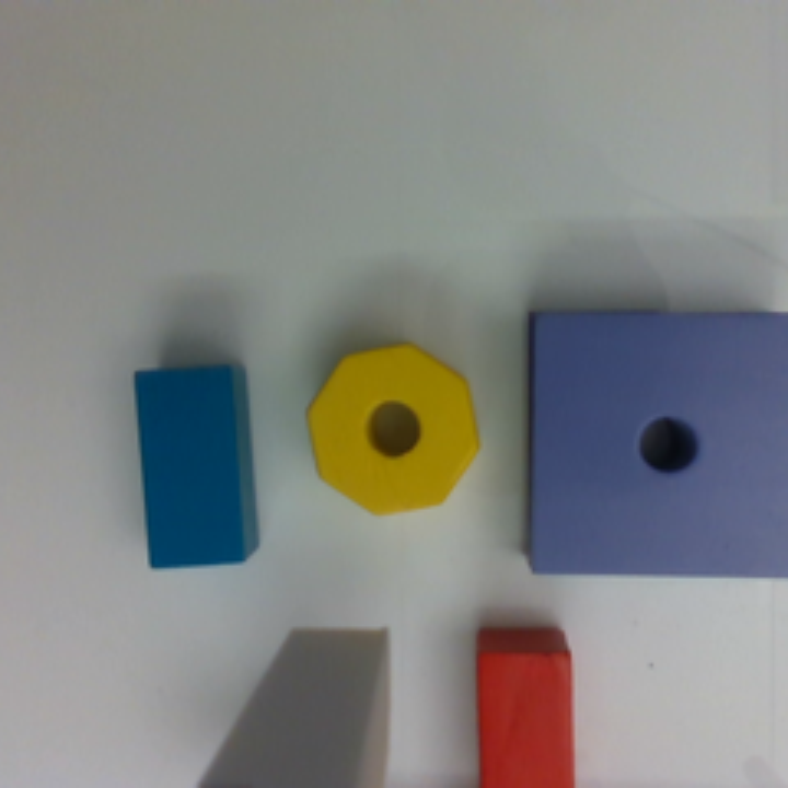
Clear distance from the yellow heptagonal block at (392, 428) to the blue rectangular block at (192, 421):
2.1 cm
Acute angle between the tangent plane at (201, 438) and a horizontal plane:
2 deg
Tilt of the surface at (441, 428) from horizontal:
1 deg
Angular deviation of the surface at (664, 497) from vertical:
90 deg
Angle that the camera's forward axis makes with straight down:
4 deg
